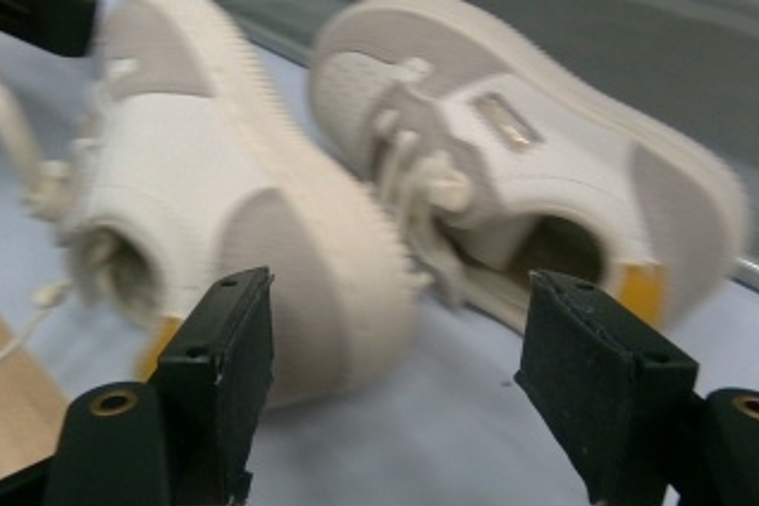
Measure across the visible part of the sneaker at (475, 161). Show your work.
Physical size ≈ 14.8 cm
Endpoints: (314, 61), (697, 299)
Size in the image = √((697 - 314)² + (299 - 61)²) = 451 px
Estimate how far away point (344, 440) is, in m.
0.150
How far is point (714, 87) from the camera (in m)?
0.272
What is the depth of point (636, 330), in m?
0.076
